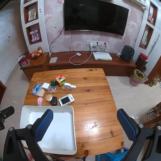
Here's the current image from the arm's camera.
Q: Depth check: which is nearer the camera, pixel (33, 91) or the fruit bowl located at (36, 54)?
A: pixel (33, 91)
Q: Estimate the camera's range to the TV cabinet located at (90, 63). (in mm) Number only.
A: 1220
Q: Could you estimate how far pixel (30, 117) is from the camera (mm)? Number only.
A: 368
Q: Tell me the distance from the camera to pixel (146, 118). (in mm) Number only.
A: 819
Q: is pixel (120, 53) nearer to camera compared to pixel (30, 55)
A: no
Q: Next: pixel (135, 44) or pixel (41, 98), which is closer to the camera?
A: pixel (41, 98)
Q: What's the 3D distance the fruit bowl located at (36, 54) to pixel (30, 55) (mm)? Number only.
A: 148
